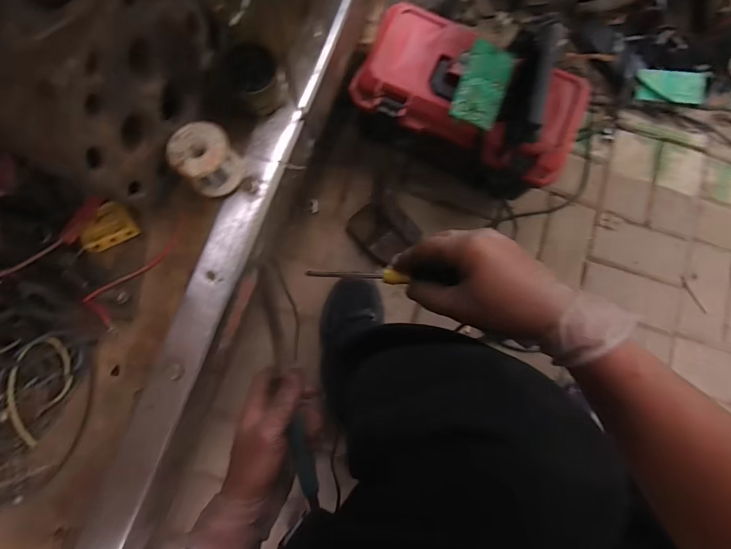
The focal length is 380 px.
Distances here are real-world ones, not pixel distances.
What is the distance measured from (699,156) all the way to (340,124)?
0.73 m

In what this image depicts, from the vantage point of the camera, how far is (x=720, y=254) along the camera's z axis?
0.75 m

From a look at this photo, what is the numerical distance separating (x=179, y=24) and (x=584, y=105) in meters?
0.58

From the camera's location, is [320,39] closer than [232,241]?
No

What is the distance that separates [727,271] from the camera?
0.74 metres

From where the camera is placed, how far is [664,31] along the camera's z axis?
76.2cm

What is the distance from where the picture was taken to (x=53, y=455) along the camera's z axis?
1.155 ft

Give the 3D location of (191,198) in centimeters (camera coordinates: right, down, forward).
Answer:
(-18.1, -7.9, 39.1)

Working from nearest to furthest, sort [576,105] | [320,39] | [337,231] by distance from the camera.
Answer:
[320,39] → [576,105] → [337,231]

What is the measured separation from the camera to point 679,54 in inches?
30.85

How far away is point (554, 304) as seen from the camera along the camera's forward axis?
0.831 feet

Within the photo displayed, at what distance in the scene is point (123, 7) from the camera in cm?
26.6

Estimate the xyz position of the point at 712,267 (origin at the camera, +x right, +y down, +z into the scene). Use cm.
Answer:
(67.8, -1.4, 73.5)

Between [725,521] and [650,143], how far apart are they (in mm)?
813

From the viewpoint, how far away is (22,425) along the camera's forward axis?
0.35 m

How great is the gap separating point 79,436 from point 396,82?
23.09 inches

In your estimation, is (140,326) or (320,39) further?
(320,39)

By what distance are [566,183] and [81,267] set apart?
815mm

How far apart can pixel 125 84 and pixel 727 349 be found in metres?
1.03

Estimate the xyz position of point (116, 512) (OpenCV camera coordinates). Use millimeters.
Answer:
(-234, 223, 354)

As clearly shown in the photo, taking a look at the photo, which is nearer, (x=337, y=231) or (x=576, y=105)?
(x=576, y=105)

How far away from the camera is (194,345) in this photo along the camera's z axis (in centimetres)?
38.1

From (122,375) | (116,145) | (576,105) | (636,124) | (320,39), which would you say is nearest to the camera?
(116,145)
